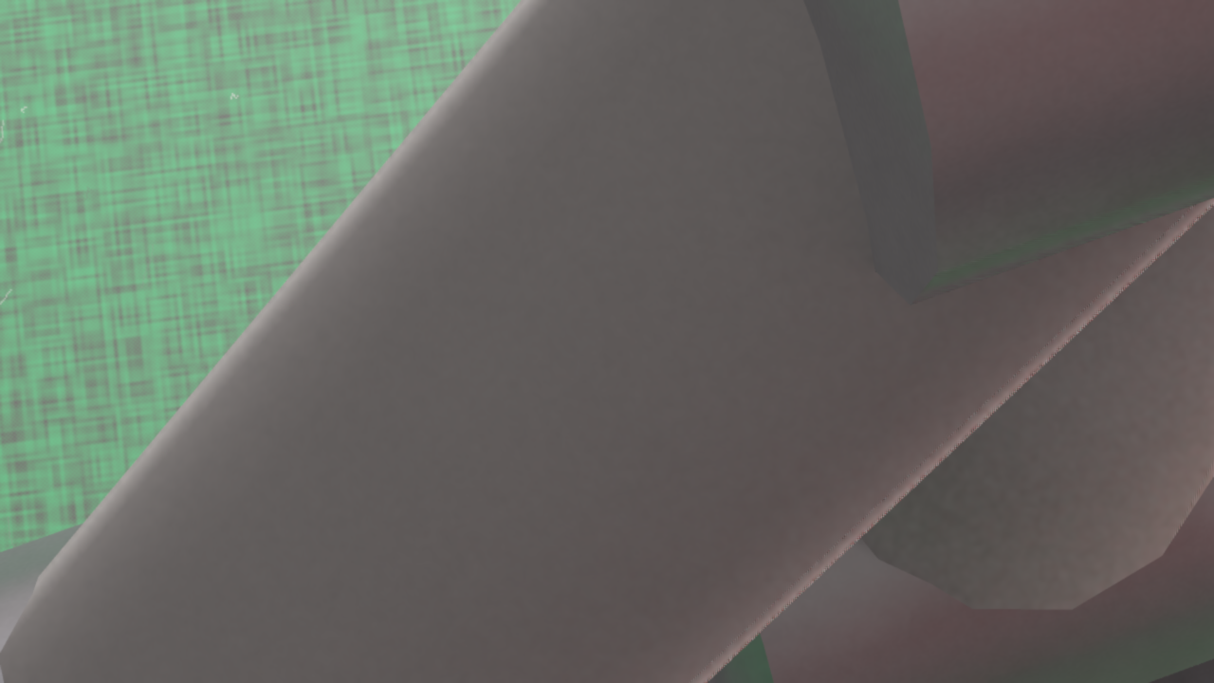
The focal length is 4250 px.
**i need the depth for the spot at pixel (404, 295)
Roughly is fine.**
511 mm or so.

**Which would the camera see as farther away: the spot at pixel (119, 224) or the spot at pixel (1093, 594)?**
The spot at pixel (119, 224) is the farther one.

**What distance is the spot at pixel (739, 490) from the camera at? Roughly is fine.**
Depth: 501 mm.

**Say the depth of the spot at pixel (645, 280). Roughly is fine.**
It's roughly 484 mm from the lens.

**How far away does the spot at pixel (430, 612) sit from the point where this was shot? Roughly is fine.**
Approximately 524 mm.

**At what distance from the camera does the spot at pixel (242, 640) appear? Roughly is fine.**
Roughly 542 mm from the viewpoint.

**How far from the spot at pixel (242, 640) is the spot at pixel (739, 490)? Roughly is fine.**
Approximately 77 mm.

